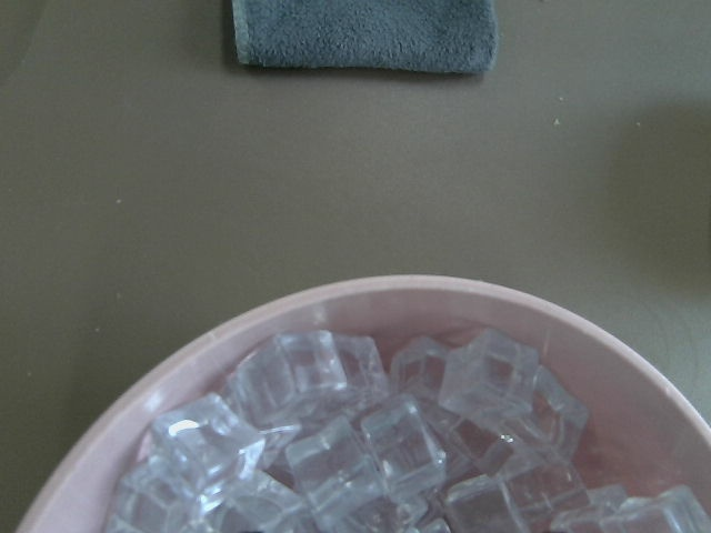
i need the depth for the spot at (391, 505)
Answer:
17.2 centimetres
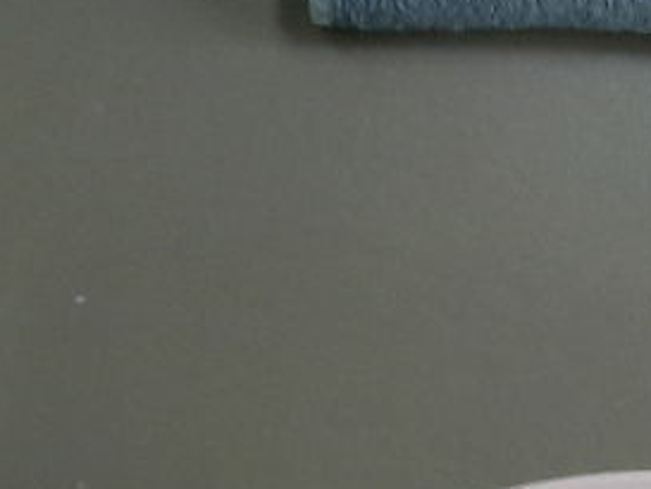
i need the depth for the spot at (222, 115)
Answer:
26.3 centimetres
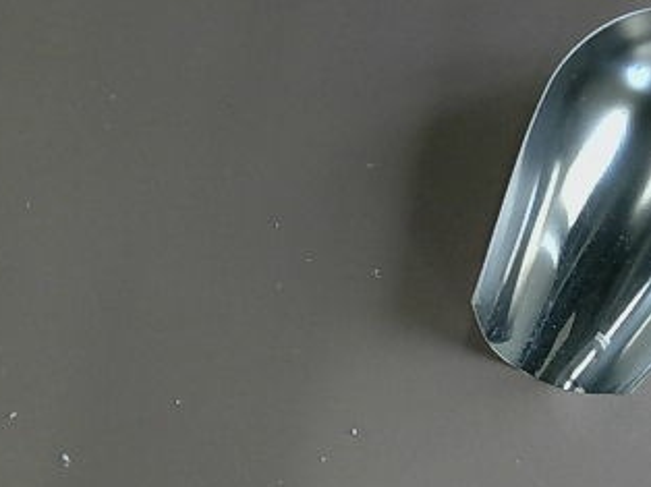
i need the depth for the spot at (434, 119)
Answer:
38.3 centimetres
